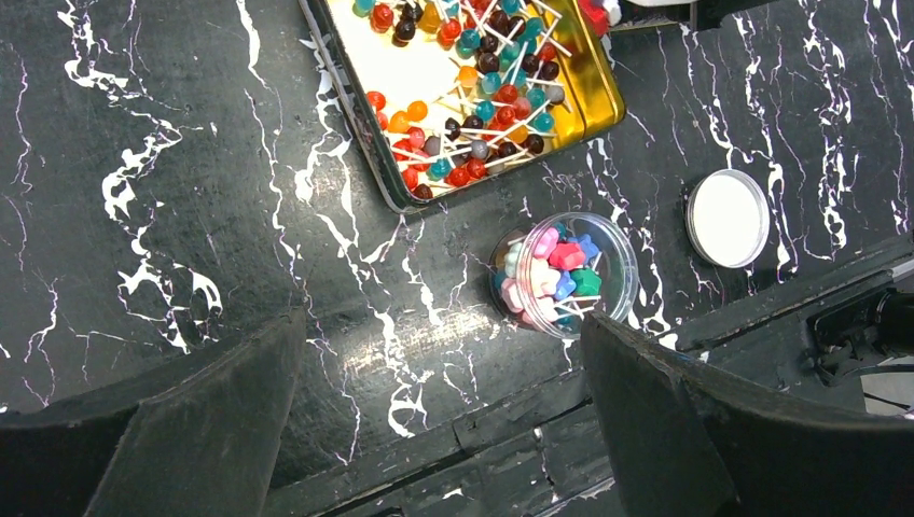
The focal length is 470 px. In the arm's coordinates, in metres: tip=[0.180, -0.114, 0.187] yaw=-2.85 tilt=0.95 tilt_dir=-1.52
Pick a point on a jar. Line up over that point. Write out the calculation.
Jar: at (538, 261)
Where the gripper would land: (363, 298)
Error right in the image ≈ 0.107 m
Error up in the image ≈ 0.024 m
Image right, in the arm's axes = (cos(yaw), sin(yaw)) = (cos(-2.85), sin(-2.85)) = (-0.958, -0.287)
Image up, in the arm's axes = (-sin(yaw), cos(yaw)) = (0.287, -0.958)
Move = error right · image right + error up · image up = 0.107 · (-0.958, -0.287) + 0.024 · (0.287, -0.958) = (-0.096, -0.054) m
Target = tip + move = (0.180, -0.114) + (-0.096, -0.054) = (0.084, -0.168) m
Distance to move = √((-0.096)² + (-0.054)²) = 0.110 m
Lined up to begin with (within 0.02 m)? 0.110 ≥ 0.02, so no
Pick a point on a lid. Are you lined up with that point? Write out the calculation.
Lid: at (728, 218)
Where the gripper would land: (363, 298)
Error right in the image ≈ 0.316 m
Error up in the image ≈ 0.067 m
Image right, in the arm's axes = (cos(yaw), sin(yaw)) = (cos(-2.85), sin(-2.85)) = (-0.958, -0.287)
Image up, in the arm's axes = (-sin(yaw), cos(yaw)) = (0.287, -0.958)
Move = error right · image right + error up · image up = 0.316 · (-0.958, -0.287) + 0.067 · (0.287, -0.958) = (-0.283, -0.155) m
Target = tip + move = (0.180, -0.114) + (-0.283, -0.155) = (-0.103, -0.269) m
Distance to move = √((-0.283)² + (-0.155)²) = 0.323 m
Lined up (within 0.02 m)? 0.323 ≥ 0.02, so no
